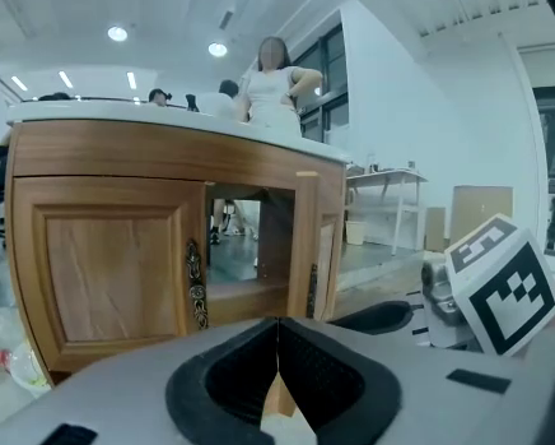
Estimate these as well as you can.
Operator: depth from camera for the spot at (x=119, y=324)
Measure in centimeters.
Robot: 20.7 cm, roughly.
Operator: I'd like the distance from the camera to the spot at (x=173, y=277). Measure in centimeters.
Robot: Close to 24.8 cm.
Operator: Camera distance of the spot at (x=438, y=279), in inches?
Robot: I'd say 4.9 in.
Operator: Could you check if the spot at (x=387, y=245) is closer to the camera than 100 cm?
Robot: Nope
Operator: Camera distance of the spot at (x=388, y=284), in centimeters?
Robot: The spot at (x=388, y=284) sits about 108.6 cm away.
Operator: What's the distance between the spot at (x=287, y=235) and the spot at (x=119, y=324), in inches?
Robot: ~18.9 in
